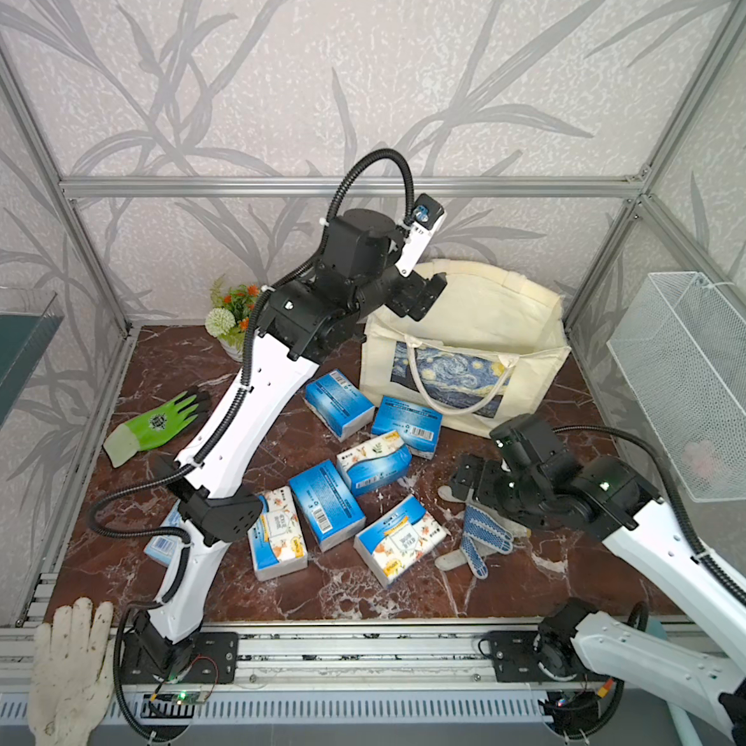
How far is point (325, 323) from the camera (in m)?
0.478
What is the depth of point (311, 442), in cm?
101.1
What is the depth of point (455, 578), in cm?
83.1
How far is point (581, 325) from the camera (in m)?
1.234
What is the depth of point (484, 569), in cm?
83.1
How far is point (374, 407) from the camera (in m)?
0.995
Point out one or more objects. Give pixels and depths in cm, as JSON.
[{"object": "green black work glove", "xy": [167, 423], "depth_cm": 102.2}, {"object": "white wire mesh basket", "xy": [731, 414], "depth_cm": 63.7}]
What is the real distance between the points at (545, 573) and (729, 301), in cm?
54.4
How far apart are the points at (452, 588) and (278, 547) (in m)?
0.315
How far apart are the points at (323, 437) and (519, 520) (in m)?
0.463
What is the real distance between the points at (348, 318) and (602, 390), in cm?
92.8
